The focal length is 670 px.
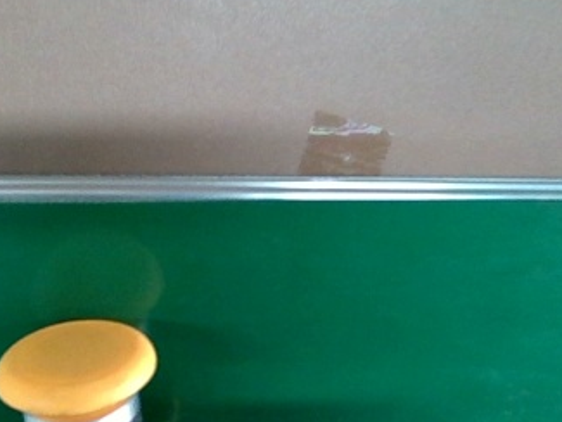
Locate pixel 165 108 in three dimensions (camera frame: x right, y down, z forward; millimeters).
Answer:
(-40, -35, 231)

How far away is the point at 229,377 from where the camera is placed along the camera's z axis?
18.4cm

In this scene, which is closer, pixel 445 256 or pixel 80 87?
pixel 445 256

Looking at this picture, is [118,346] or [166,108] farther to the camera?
[166,108]

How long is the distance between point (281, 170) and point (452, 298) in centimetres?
8.2

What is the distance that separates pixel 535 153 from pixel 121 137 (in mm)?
148

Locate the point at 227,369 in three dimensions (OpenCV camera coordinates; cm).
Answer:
(-1.5, 4.4, 18.4)

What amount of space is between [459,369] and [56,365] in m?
0.111

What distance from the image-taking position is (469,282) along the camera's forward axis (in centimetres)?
18.7

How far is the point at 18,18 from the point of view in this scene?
0.716 feet

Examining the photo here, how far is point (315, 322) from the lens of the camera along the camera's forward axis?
184mm

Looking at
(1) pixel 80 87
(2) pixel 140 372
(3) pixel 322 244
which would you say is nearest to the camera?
(2) pixel 140 372

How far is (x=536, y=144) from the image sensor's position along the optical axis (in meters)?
0.250

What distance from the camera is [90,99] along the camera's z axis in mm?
227

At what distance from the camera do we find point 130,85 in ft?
0.747

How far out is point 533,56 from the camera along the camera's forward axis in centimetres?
24.3

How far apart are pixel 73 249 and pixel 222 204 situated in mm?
41

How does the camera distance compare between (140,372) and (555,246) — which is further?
(555,246)

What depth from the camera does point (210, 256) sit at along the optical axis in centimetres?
17.6

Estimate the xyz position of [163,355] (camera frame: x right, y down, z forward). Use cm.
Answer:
(-3.2, 4.0, 18.1)

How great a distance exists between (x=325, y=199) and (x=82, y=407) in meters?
0.080

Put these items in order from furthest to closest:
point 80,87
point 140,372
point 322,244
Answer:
1. point 80,87
2. point 322,244
3. point 140,372

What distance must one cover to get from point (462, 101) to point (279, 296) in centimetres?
10.8
